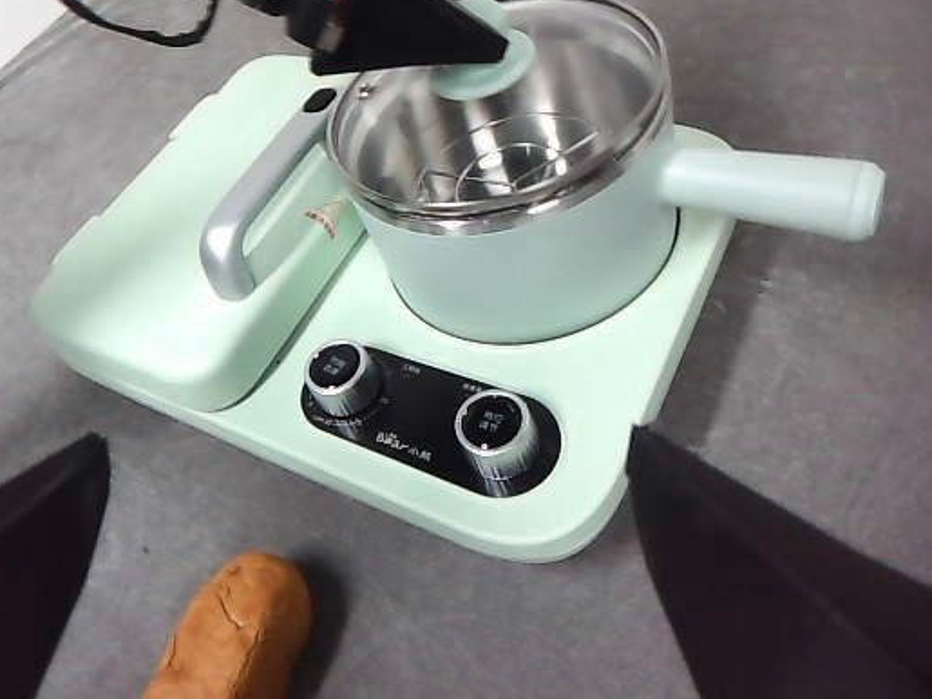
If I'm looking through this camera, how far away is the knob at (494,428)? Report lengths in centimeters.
I'd estimate 34.6 cm.
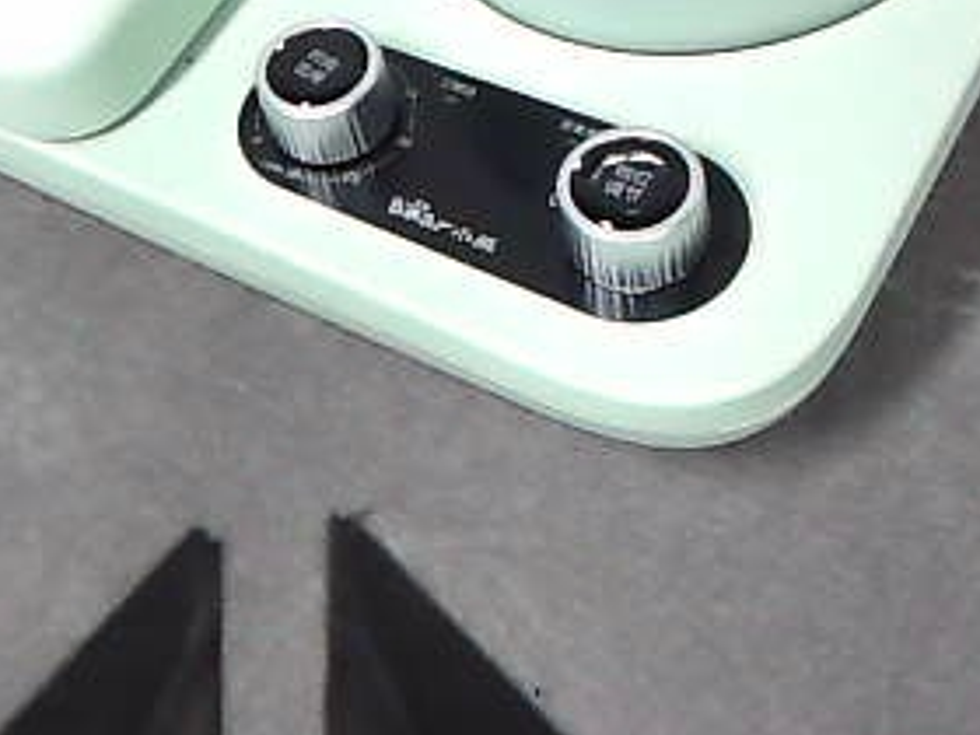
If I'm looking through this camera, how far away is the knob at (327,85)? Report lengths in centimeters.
I'd estimate 38.8 cm.
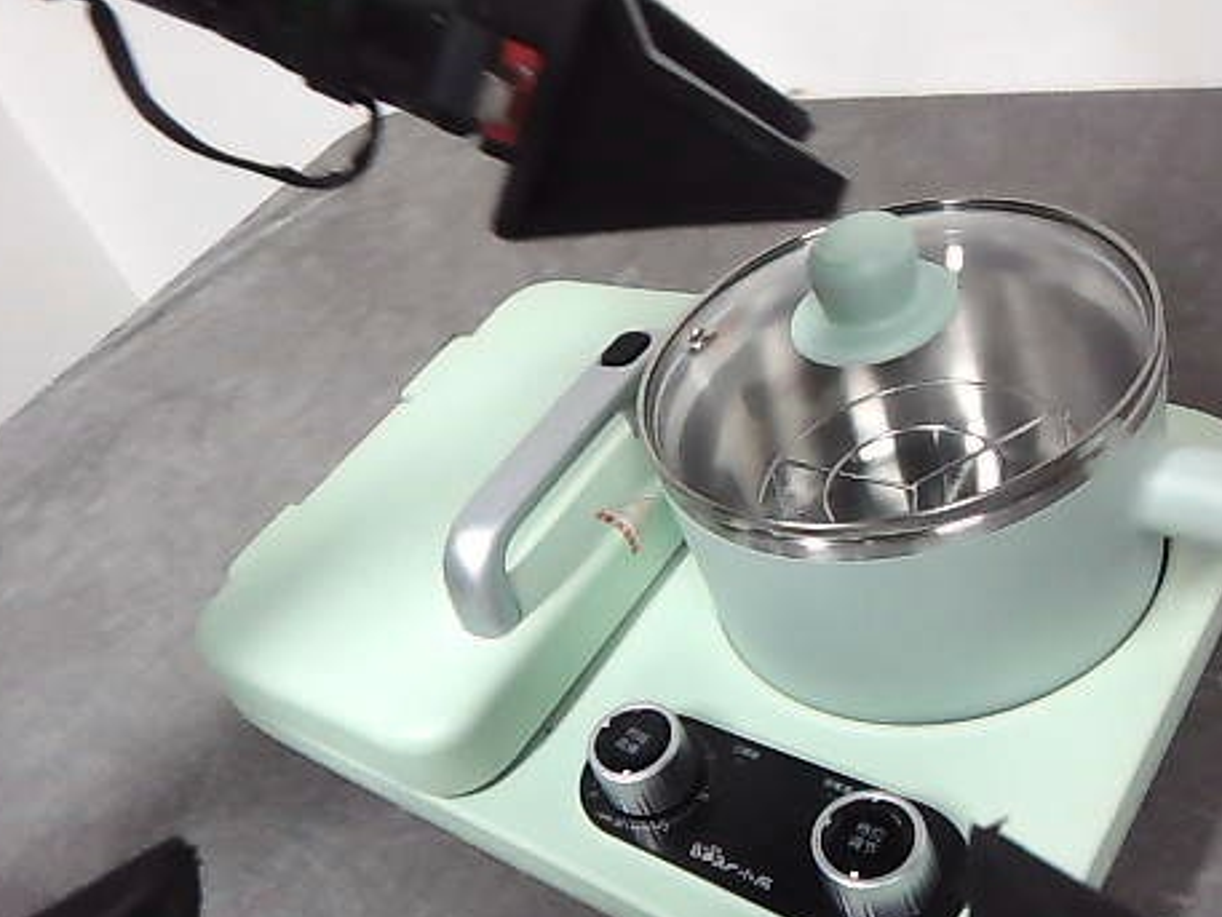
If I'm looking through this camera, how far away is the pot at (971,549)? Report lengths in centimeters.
I'd estimate 32.9 cm.
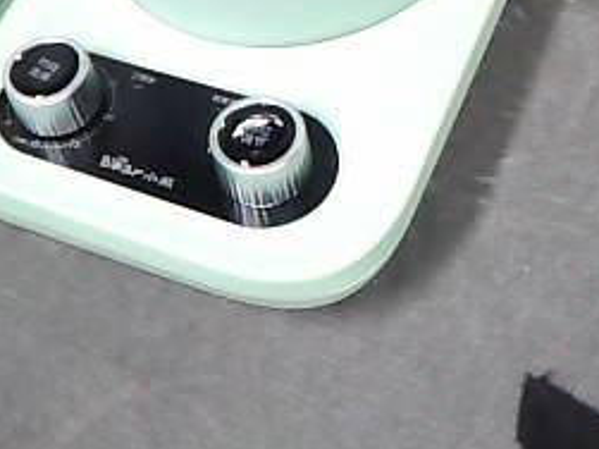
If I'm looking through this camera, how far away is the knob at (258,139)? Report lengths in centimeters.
I'd estimate 36.0 cm.
